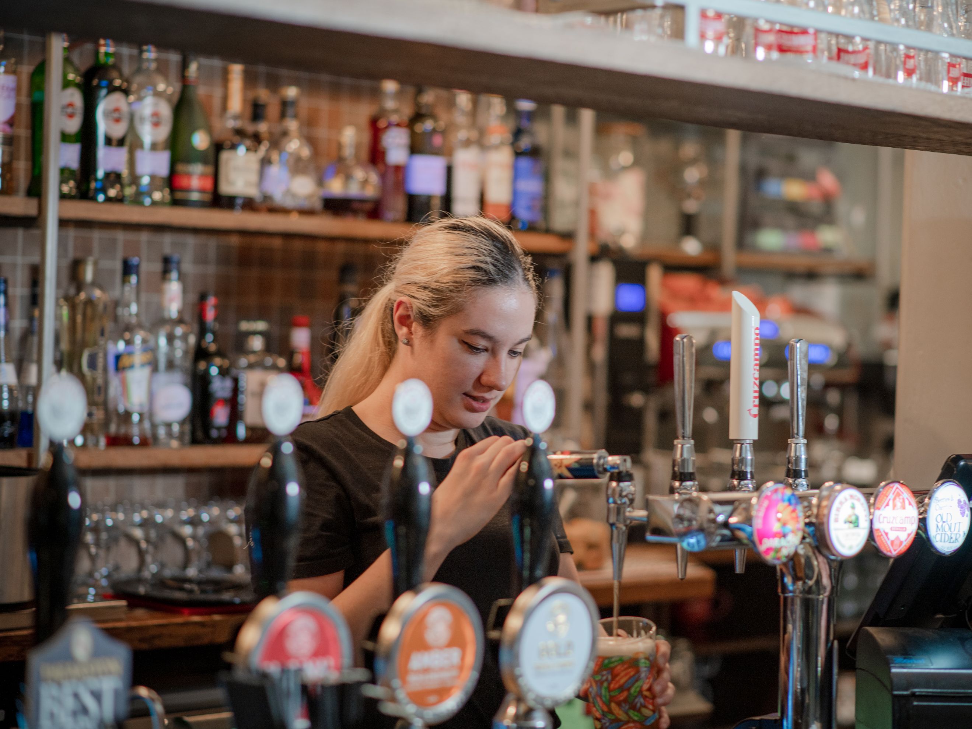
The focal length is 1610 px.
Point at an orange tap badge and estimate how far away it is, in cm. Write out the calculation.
Position in the image: (436, 653)
Opposite edges: (423, 707), (449, 601)
Size in pixels = √((449 − 423)² + (707 − 601)²) = 109 px
Real size ≈ 8.9 cm
Depth = focal length × real size / size in pixels = 1610 × 8.9 / 109 = 131.5 cm
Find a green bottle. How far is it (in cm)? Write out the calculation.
Position in the image: (67, 125)
Opposite edges: (59, 194), (63, 36)
Size in pixels = √((63 − 59)² + (194 − 36)²) = 158 px
Real size ≈ 25.0 cm
Depth = focal length × real size / size in pixels = 1610 × 25.0 / 158 = 254.7 cm
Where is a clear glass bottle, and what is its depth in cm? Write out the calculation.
Position in the image: (171, 363)
Opposite edges: (171, 447), (174, 255)
Size in pixels = √((174 − 171)² + (447 − 255)²) = 192 px
Real size ≈ 31.4 cm
Depth = focal length × real size / size in pixels = 1610 × 31.4 / 192 = 263.3 cm
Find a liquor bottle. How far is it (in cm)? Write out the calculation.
Position in the image: (129, 368)
Opposite edges: (127, 445), (129, 257)
Size in pixels = √((129 − 127)² + (445 − 257)²) = 188 px
Real size ≈ 30.4 cm
Depth = focal length × real size / size in pixels = 1610 × 30.4 / 188 = 260.3 cm
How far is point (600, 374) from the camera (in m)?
3.48
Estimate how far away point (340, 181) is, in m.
2.83
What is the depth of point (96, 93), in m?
2.56
